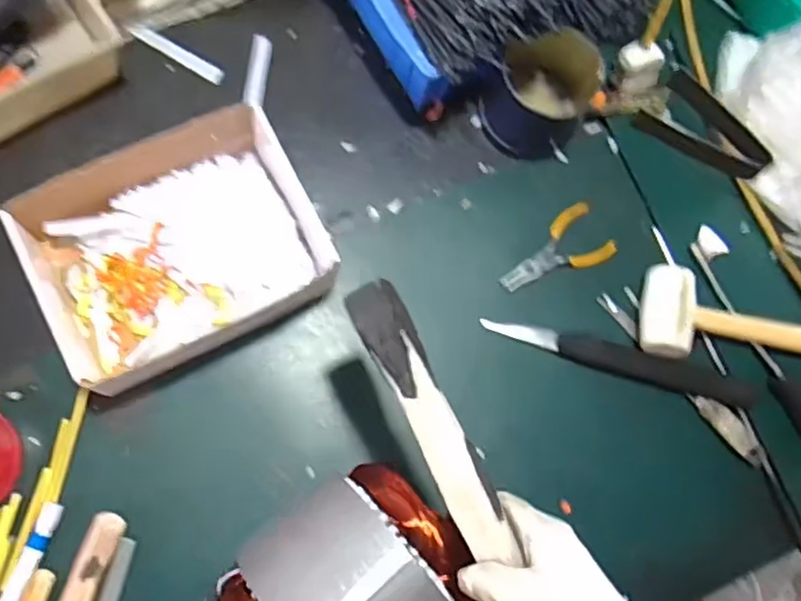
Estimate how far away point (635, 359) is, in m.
0.628
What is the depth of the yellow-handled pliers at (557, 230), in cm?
65.2
